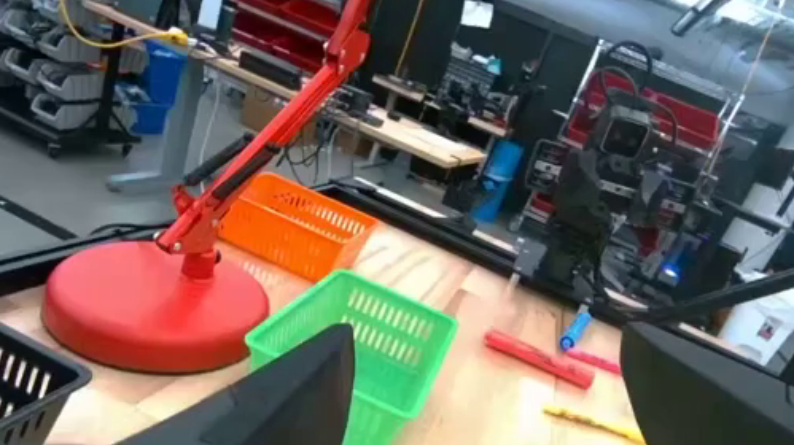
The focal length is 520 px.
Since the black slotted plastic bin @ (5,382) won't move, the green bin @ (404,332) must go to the left in the image to meet it.
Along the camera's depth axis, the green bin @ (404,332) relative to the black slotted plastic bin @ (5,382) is farther.
